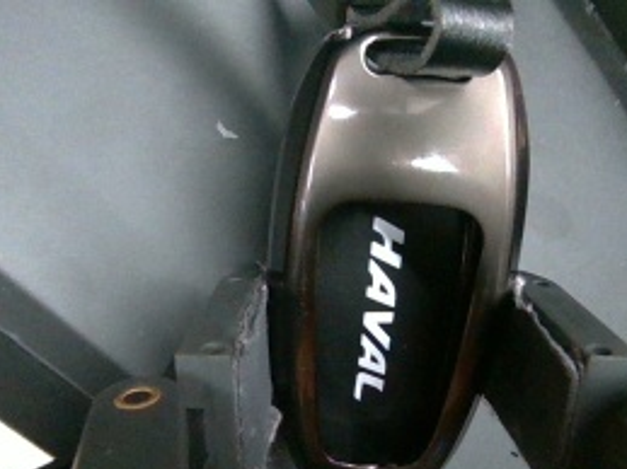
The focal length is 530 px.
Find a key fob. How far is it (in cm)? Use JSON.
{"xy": [400, 184], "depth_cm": 7.1}
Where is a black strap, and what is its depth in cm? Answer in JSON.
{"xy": [461, 51], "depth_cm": 6.4}
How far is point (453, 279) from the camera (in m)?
0.08
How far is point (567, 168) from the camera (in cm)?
14.1
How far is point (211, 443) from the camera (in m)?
0.07
